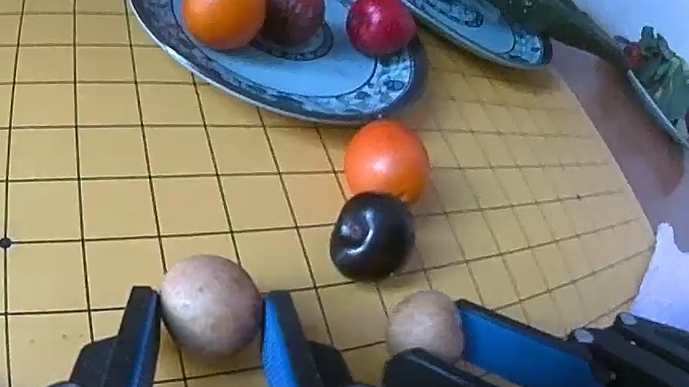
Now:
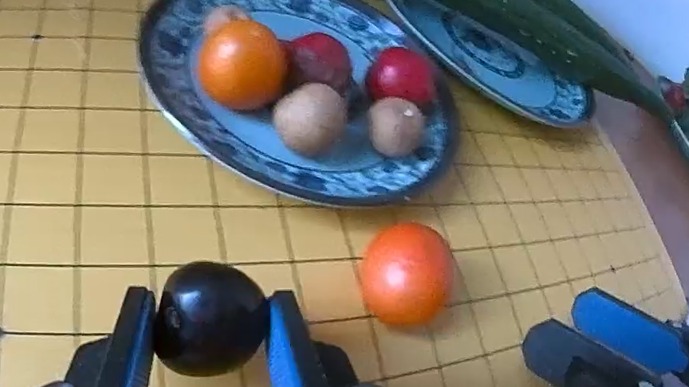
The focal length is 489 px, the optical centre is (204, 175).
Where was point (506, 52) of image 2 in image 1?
[465, 6]
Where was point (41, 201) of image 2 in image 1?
[41, 124]
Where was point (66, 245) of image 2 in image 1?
[68, 161]
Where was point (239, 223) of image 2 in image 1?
[227, 140]
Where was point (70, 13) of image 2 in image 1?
out of view
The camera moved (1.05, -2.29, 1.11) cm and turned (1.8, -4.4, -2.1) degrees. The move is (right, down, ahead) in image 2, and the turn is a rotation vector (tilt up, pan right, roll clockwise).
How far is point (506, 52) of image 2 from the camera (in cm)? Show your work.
In image 1: (465, 6)
Lens distortion: too large to triangulate
Depth ≈ 27.4 cm
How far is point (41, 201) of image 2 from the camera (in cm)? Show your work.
In image 1: (41, 124)
Lens distortion: too large to triangulate
Depth ≈ 15.4 cm
